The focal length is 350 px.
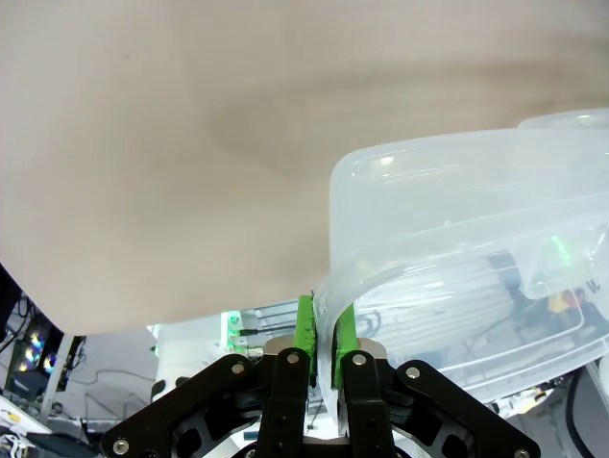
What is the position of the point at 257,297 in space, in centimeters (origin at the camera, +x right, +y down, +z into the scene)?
(-6.0, 8.8, 43.9)

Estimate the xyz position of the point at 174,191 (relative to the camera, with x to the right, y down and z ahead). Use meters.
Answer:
(-0.131, -0.038, 0.334)

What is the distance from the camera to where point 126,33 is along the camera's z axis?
233 millimetres

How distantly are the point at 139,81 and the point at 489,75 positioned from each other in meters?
0.322

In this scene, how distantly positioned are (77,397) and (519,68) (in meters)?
3.520

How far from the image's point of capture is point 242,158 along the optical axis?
319mm

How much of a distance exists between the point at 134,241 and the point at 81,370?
2.545 metres

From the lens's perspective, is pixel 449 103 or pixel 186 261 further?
pixel 186 261

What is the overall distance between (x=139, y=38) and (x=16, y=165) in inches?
8.12

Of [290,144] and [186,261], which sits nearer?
[290,144]

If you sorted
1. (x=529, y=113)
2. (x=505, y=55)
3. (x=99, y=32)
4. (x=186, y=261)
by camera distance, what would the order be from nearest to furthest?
(x=99, y=32), (x=505, y=55), (x=529, y=113), (x=186, y=261)

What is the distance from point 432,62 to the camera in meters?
0.273

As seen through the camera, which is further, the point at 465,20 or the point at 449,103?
the point at 449,103

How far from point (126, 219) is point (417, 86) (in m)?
0.325

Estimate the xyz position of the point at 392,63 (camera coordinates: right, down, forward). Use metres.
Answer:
(0.076, -0.144, 0.273)

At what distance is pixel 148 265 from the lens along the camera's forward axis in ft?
1.278

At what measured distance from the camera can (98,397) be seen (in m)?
2.371

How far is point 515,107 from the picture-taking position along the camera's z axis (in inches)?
11.83

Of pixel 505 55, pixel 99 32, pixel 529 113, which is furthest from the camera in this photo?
pixel 529 113

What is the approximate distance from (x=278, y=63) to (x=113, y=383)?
2759 millimetres

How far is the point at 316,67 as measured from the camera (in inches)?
10.74

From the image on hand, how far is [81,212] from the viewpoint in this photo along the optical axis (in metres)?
0.334

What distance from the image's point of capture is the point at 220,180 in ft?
1.087
